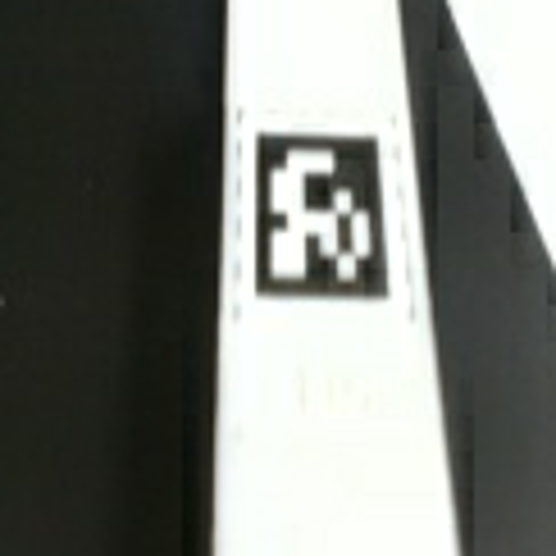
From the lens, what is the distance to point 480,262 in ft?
0.477

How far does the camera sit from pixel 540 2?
177 mm

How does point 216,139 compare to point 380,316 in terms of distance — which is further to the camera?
point 216,139

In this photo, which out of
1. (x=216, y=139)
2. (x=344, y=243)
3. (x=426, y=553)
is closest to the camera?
(x=426, y=553)

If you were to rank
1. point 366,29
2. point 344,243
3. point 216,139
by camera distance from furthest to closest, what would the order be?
point 216,139
point 366,29
point 344,243

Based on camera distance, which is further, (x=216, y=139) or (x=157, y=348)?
(x=216, y=139)

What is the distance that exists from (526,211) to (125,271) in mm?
83

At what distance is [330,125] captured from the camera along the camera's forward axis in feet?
0.389

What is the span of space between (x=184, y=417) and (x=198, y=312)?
0.014 m

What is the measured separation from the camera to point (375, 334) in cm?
10.1

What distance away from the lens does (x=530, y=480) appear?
126mm

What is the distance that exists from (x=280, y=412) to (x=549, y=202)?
0.270 ft

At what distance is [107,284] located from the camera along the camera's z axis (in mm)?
143

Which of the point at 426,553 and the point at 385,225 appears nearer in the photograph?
the point at 426,553

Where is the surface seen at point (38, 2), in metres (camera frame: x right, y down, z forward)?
(-0.057, -0.037, 0.177)

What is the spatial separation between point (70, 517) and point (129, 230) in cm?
3.8

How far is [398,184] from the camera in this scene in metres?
0.113

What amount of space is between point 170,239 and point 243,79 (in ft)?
0.109

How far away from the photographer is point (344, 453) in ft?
0.306

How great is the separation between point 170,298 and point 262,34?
0.115ft

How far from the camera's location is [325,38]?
5.02 inches

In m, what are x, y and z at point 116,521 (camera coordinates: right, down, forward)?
(-0.028, 0.024, 0.123)

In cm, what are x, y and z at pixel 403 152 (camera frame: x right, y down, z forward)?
(2.0, -1.1, 11.6)
